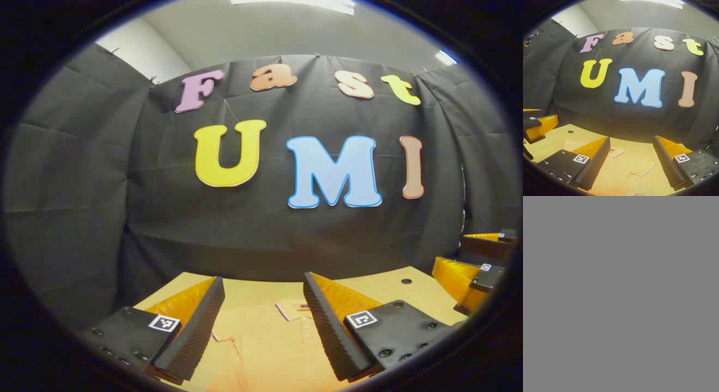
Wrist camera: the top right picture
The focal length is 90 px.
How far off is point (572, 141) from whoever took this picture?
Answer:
468 millimeters
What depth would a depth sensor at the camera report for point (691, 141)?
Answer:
464 millimeters
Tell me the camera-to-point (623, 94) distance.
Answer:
632 millimeters
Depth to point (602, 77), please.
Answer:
677 millimeters
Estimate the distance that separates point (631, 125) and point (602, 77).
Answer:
473 millimeters
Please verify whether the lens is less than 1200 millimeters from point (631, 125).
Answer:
yes
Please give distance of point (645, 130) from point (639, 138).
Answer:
94 millimeters
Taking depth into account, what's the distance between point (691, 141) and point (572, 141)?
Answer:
943 millimeters
